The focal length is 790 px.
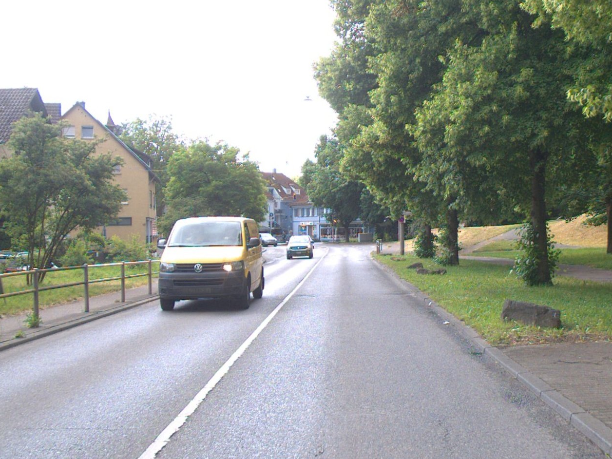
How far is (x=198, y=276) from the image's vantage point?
17.1 meters

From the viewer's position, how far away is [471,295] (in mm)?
17102

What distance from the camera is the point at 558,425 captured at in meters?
6.49

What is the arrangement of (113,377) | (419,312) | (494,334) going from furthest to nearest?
1. (419,312)
2. (494,334)
3. (113,377)

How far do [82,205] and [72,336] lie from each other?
1053 cm

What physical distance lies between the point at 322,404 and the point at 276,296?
1313 cm

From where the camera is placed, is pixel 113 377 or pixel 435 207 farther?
pixel 435 207

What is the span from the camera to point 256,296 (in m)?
18.2

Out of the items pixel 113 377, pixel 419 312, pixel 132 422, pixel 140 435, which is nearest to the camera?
pixel 140 435

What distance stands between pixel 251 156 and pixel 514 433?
45.1 metres

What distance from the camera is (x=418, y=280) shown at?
78.0 feet

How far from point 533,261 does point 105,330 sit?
11.3 metres

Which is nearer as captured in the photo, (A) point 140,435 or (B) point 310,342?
(A) point 140,435

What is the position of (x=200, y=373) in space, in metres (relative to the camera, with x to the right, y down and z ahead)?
(-1.18, 1.55, 8.96)

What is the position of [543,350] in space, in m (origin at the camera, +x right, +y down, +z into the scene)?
(3.05, 1.49, 9.94)

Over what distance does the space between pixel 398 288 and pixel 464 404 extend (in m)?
15.6

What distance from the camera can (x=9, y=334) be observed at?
41.1ft

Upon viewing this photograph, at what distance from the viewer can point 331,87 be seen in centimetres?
3276

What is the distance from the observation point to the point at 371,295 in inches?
817

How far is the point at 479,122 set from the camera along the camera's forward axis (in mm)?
15864

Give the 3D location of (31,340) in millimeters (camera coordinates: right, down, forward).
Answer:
(-4044, 1567, 11959)

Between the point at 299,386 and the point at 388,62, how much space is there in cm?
1226

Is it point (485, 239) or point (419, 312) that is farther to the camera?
point (485, 239)
